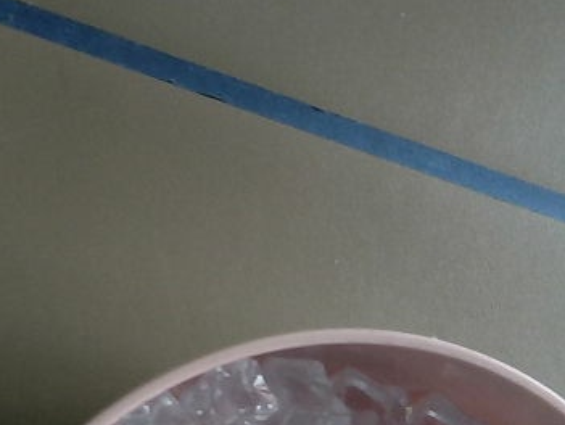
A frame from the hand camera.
The distance between the camera and point column 409, row 393 comes out to 9 inches.
The distance between the camera and point column 250, row 424 comes out to 9 inches.
The distance between the camera and point column 284, row 127 comes out to 11 inches.
The distance between the camera and point column 298, row 403 comes out to 9 inches.
The distance between the camera and point column 549, row 158 comes out to 12 inches.
